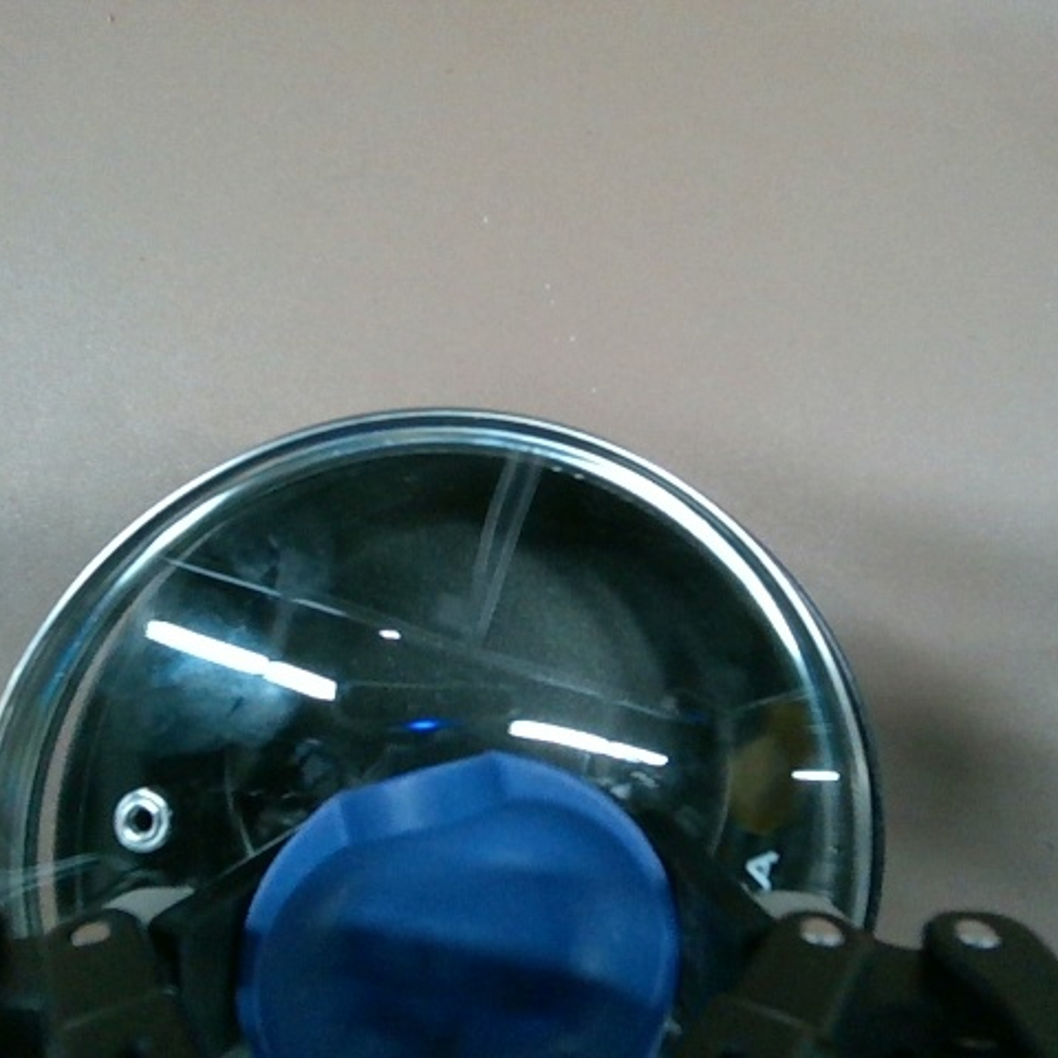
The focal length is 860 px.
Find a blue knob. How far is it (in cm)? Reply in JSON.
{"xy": [477, 904], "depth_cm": 12.7}
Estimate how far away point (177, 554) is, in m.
0.183
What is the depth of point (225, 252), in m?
0.258
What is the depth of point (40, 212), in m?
0.255
